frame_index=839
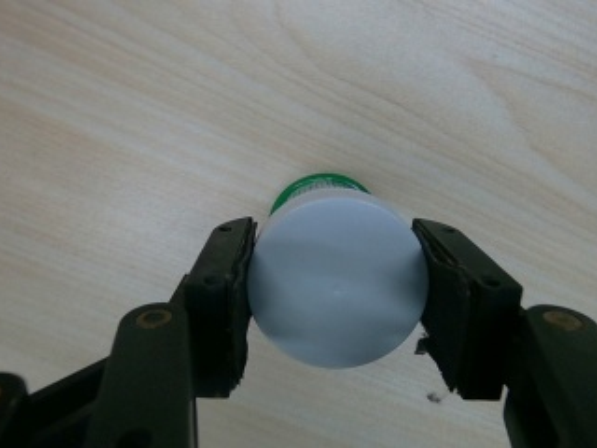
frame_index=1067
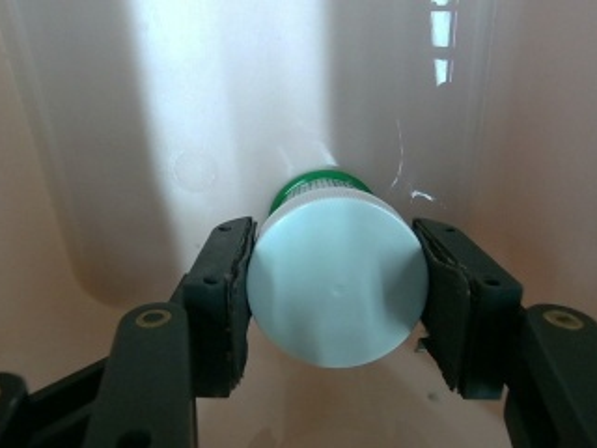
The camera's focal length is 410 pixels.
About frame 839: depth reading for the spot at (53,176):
142 mm.
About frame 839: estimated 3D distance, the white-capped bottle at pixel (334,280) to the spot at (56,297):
121 mm.
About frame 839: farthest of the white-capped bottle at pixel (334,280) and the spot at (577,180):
The spot at (577,180).
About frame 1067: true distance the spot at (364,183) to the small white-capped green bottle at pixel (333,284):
67 mm.
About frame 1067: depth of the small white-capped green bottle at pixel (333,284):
81 mm.
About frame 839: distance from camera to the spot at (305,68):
133 mm.
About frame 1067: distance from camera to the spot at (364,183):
140 mm.
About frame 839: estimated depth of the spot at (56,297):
152 mm.
